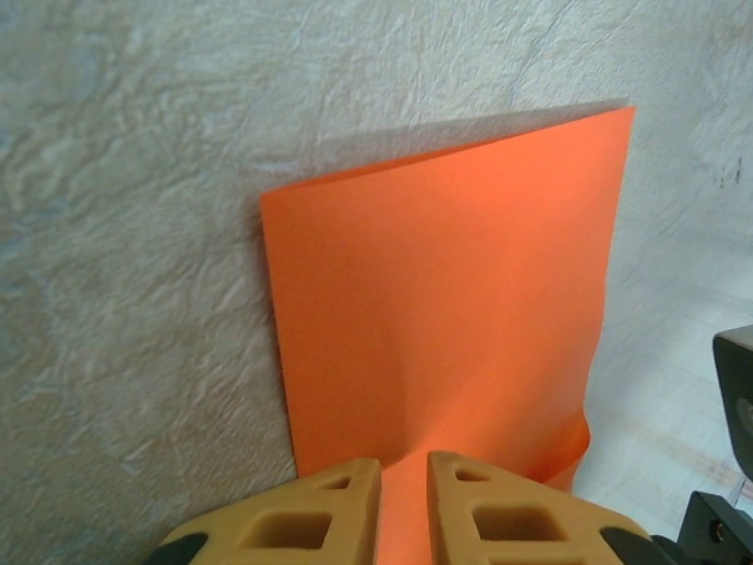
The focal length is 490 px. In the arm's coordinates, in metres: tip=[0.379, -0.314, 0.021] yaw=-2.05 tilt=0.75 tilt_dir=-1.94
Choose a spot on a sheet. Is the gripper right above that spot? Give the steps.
Sheet: pixel (436, 286)
Going straight down, the gripper lands at: (390, 467)
Gap right in the image ≈ 0.009 m
Gap up in the image ≈ 0.036 m
Image right, in the arm's axes = (cos(yaw), sin(yaw)) = (cos(-2.05), sin(-2.05)) = (-0.461, -0.887)
Image up, in the arm's axes = (-sin(yaw), cos(yaw)) = (0.887, -0.461)
Move = gap right × image right + gap up × image up = 0.009 × (-0.461, -0.887) + 0.036 × (0.887, -0.461) = (0.028, -0.025) m
Target = tip + move = (0.379, -0.314) + (0.028, -0.025) = (0.407, -0.339) m
Length of the move = √(0.028² + (-0.025)²) = 0.038 m
Lined up (within 0.02 m)? 0.038 ≥ 0.02, so no
